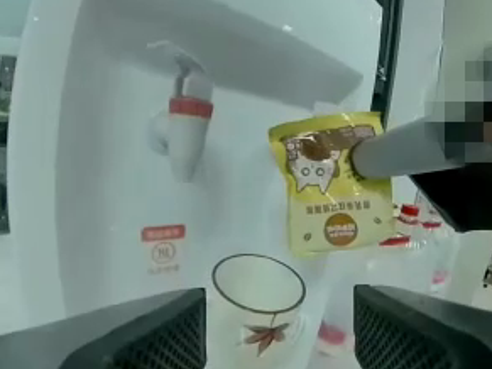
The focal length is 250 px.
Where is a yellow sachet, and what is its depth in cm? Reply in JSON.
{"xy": [337, 210], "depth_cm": 16.6}
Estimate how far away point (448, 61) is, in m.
1.16
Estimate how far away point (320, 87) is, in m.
0.26
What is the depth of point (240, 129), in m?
0.22
